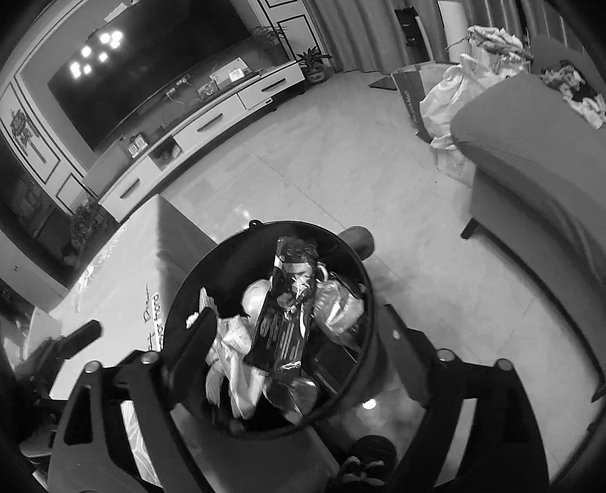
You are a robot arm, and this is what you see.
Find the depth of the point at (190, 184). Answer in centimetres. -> 148.5 cm
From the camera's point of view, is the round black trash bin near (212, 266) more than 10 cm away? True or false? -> true
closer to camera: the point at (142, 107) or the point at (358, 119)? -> the point at (358, 119)
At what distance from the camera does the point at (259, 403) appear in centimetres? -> 20.0 cm
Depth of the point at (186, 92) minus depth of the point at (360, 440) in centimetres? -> 110.9 cm
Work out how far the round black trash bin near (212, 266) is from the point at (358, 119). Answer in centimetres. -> 125.5 cm
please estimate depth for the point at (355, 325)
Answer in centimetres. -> 19.2 cm
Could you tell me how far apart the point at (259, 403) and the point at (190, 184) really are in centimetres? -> 159.7 cm
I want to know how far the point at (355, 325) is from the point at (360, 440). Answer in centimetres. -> 41.8 cm
